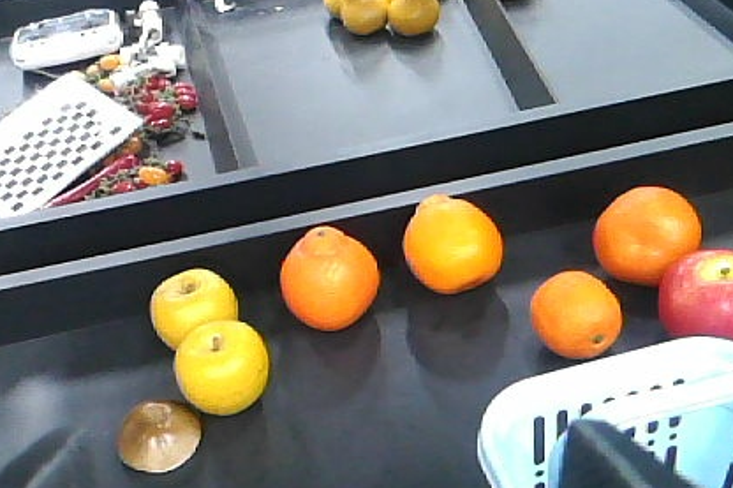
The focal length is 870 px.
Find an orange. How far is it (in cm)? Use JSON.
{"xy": [451, 244], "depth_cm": 78.8}
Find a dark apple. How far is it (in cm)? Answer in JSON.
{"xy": [714, 291], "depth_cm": 69.0}
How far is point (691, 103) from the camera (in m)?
0.962
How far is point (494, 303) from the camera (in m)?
0.827
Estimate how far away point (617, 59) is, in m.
1.157
